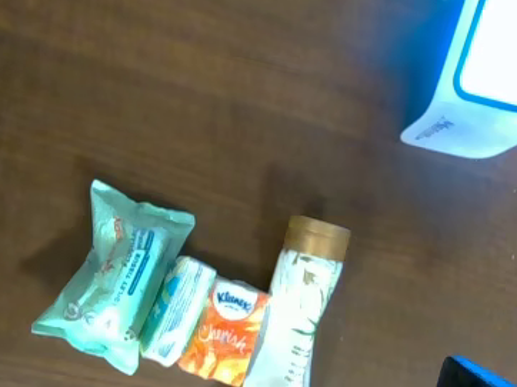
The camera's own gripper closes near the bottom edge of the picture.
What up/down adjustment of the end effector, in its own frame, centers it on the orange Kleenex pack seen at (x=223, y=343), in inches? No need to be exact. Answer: down by 6 inches
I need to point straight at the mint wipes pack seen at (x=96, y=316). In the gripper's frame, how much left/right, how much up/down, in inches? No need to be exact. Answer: left by 3 inches, down by 5 inches
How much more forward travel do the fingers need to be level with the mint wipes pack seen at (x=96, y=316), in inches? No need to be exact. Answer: about 7 inches
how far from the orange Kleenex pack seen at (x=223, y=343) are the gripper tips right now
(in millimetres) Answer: about 258 millimetres
